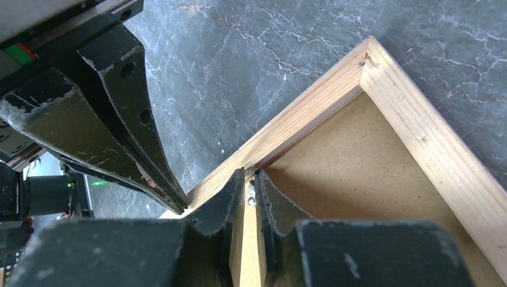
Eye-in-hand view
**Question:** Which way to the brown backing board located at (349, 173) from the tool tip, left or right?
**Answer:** right

